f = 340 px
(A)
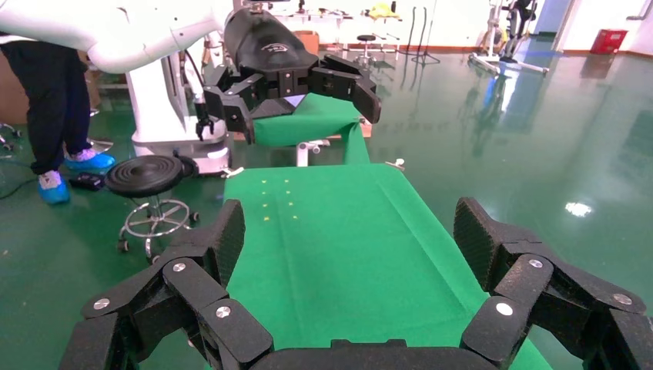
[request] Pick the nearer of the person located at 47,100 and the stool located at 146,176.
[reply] the stool
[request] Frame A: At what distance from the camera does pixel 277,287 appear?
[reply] 2.3 ft
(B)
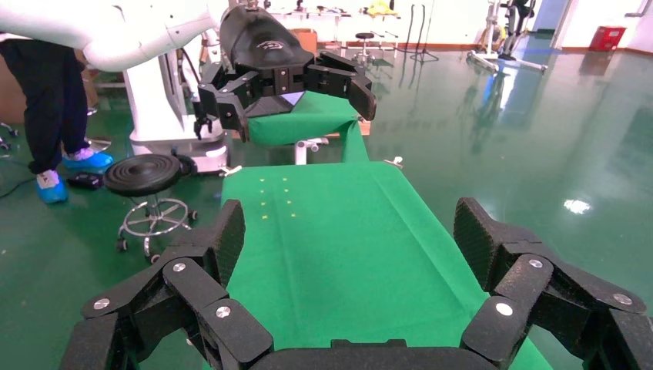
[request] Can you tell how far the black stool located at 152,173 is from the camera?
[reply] 4.4 ft
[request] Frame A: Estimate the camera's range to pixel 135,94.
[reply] 5.7 ft
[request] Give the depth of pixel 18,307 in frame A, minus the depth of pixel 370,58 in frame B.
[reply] -11.0 ft
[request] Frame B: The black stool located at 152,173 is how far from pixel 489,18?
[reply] 14.8 ft
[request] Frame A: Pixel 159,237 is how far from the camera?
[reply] 4.8 ft
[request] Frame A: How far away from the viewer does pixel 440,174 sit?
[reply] 7.2 ft
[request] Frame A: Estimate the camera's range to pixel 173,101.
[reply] 6.0 ft
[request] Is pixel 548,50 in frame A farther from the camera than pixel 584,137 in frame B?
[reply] yes
